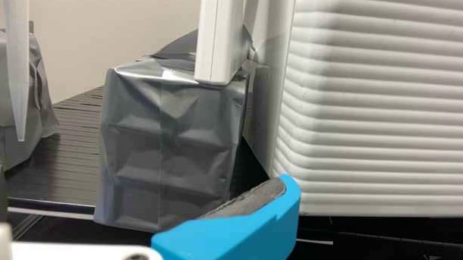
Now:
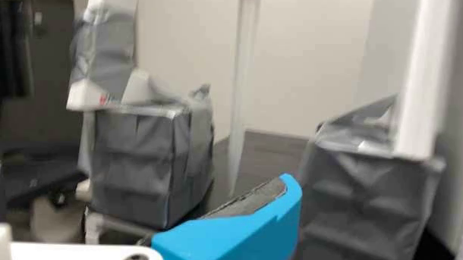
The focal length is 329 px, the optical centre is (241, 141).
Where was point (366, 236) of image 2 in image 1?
[182, 171]
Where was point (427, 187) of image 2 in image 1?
[233, 114]
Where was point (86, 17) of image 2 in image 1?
out of view
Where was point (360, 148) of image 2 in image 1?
[163, 75]
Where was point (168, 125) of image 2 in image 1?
out of view
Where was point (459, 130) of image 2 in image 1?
[273, 56]
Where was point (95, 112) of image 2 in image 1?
out of view
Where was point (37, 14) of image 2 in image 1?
out of view
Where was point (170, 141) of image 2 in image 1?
out of view
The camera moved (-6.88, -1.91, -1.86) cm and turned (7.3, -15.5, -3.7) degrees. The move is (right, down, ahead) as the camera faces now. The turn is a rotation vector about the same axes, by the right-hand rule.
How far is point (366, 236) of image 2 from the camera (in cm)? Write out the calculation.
In image 1: (182, 171)
Lens distortion: small
With the camera's turn undone = (182, 171) rotated by (-7.3, 15.5, 3.7) degrees = (268, 213)
Parallax in x = 268 − 366 = -98 px
Pixels from centre = 268 − 241 = 27 px
Depth = (focal length × move right − pixels from centre × move ahead) ÷ parallax = (329 × (-6.88) − 27 × (-1.86)) ÷ (-98) = (-2263.52 − (-50.22)) ÷ (-98) = -2213.3 ÷ (-98) = 22.6 cm
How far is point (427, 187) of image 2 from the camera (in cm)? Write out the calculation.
In image 1: (233, 114)
Lens distortion: small
With the camera's turn undone = (233, 114) rotated by (-7.3, 15.5, 3.7) degrees = (324, 159)
Parallax in x = 324 − 427 = -103 px
Pixels from centre = 324 − 241 = 83 px
Depth = (focal length × move right − pixels from centre × move ahead) ÷ parallax = (329 × (-6.88) − 83 × (-1.86)) ÷ (-103) = (-2263.52 − (-154.38)) ÷ (-103) = -2109.14 ÷ (-103) = 20.5 cm
